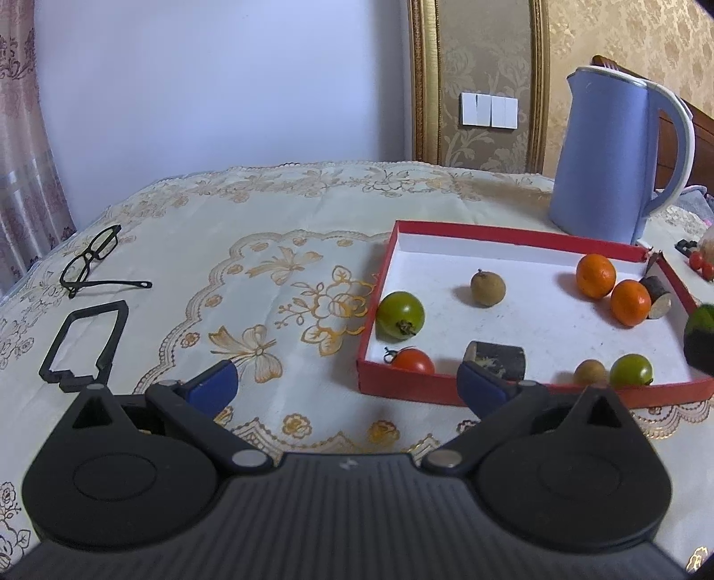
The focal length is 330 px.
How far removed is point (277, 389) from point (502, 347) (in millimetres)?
145

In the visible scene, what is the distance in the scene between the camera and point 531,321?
242 mm

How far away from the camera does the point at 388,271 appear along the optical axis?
28.3 centimetres

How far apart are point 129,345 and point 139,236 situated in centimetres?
25.9

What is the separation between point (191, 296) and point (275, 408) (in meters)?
0.16

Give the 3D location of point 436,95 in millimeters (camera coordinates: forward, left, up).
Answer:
(720, -221, 468)

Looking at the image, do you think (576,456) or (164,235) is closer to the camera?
(576,456)

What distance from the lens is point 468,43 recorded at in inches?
25.51

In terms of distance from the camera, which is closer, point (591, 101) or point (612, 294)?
point (612, 294)

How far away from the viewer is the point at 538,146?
78.7 cm

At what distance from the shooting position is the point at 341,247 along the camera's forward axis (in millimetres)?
358

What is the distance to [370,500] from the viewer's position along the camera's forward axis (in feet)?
0.17

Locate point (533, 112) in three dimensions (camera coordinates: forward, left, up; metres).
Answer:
(0.742, -0.521, 0.479)

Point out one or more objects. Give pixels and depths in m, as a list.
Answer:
- floral cloth [268, 276]: 0.320 m
- blue kettle [612, 151]: 0.278 m
- red tomato [414, 361]: 0.191 m
- white floor [527, 312]: 0.251 m

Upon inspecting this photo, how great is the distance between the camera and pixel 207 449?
0.06 m

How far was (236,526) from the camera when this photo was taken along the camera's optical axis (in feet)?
0.14

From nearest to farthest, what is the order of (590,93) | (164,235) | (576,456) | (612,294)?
(576,456) → (612,294) → (590,93) → (164,235)

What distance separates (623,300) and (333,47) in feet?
2.85
